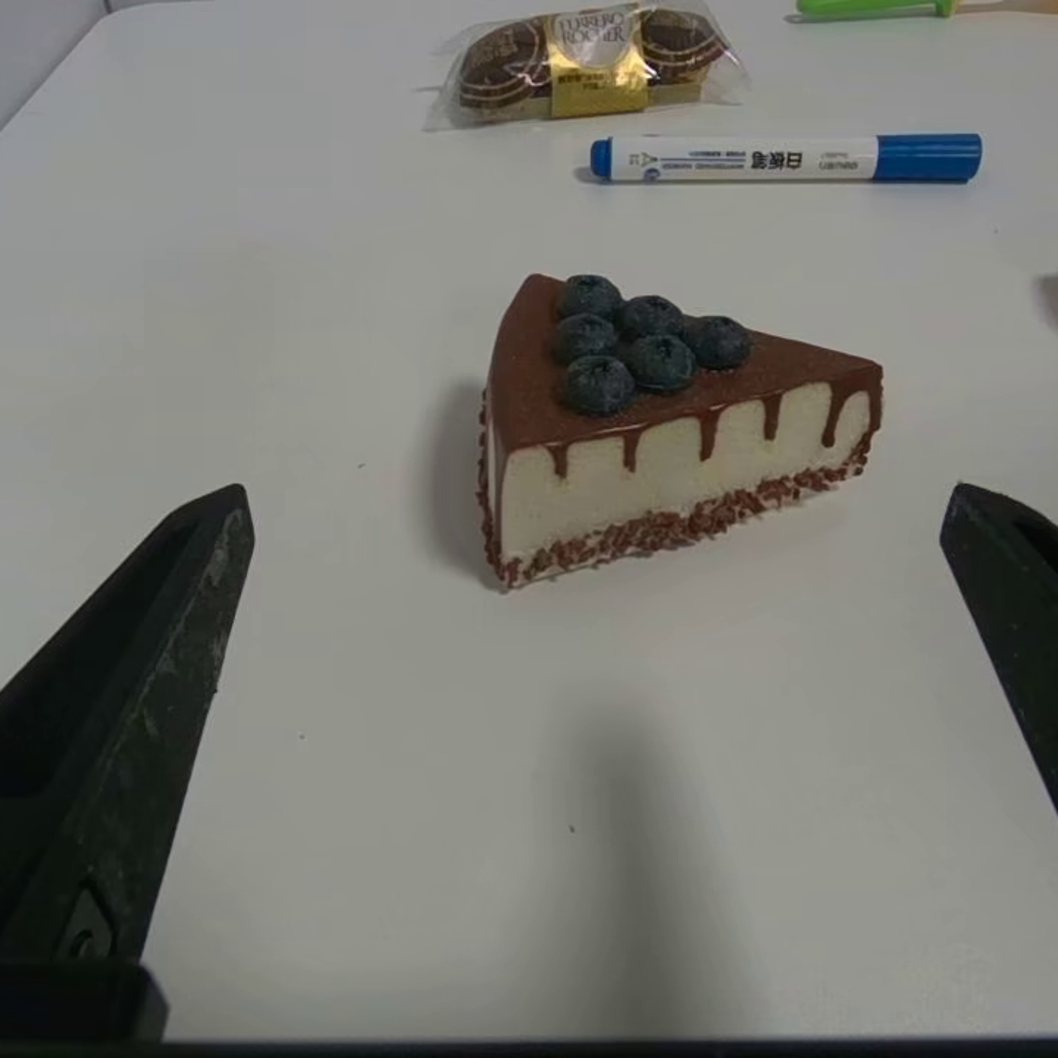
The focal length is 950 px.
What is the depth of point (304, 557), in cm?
29.4
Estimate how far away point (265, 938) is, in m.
0.22
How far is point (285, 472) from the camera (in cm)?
32.2
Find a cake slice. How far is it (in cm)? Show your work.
Location: (620, 472)
Edges: (483, 429), (869, 445)
Span in pixels = √((869 − 483)² + (445 − 429)²) = 386 px
Real span ≈ 11.5 cm
Depth = focal length × real span / span in pixels = 950 × 11.5 / 386 = 28.3 cm
